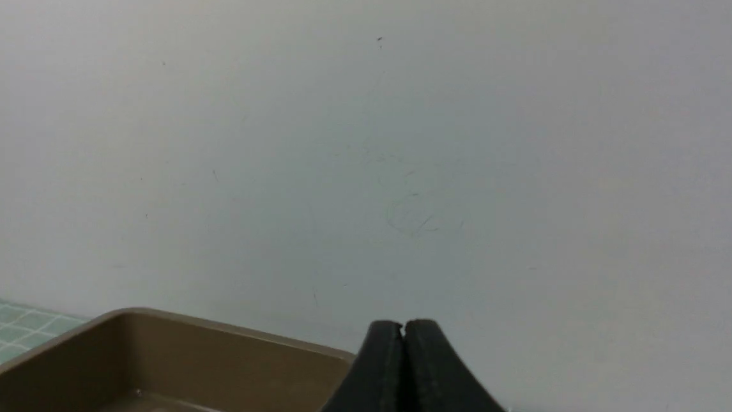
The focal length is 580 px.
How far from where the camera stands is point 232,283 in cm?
73.6

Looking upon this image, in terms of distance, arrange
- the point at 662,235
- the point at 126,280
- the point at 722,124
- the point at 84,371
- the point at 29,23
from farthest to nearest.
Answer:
the point at 126,280 > the point at 29,23 > the point at 84,371 > the point at 662,235 > the point at 722,124

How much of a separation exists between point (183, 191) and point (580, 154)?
0.46 m

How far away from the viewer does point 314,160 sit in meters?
0.65

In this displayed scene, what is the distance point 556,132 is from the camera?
0.56 m

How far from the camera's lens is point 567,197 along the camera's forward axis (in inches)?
22.57

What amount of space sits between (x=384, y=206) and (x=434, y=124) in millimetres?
107

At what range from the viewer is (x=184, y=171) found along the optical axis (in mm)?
710

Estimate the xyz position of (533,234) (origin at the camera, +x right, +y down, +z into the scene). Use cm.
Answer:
(17.4, 3.0, 59.5)

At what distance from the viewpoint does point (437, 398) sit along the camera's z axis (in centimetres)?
8.4

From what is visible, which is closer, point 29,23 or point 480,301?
point 480,301

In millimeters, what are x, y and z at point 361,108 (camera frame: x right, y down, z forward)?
(-4, -104, 616)

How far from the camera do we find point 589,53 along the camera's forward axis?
0.53 meters

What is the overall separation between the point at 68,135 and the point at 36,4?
6.23 inches

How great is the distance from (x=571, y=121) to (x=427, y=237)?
0.628 feet

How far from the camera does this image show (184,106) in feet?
2.25

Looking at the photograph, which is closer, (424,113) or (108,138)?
(424,113)

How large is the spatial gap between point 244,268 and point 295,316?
0.09 meters

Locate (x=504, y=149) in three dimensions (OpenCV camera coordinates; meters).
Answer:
(0.139, -0.057, 0.580)

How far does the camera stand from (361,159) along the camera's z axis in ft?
2.08

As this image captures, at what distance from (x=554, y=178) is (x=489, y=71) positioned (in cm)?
12.4

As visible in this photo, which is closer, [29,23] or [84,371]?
[84,371]

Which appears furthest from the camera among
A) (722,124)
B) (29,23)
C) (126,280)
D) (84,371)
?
(126,280)
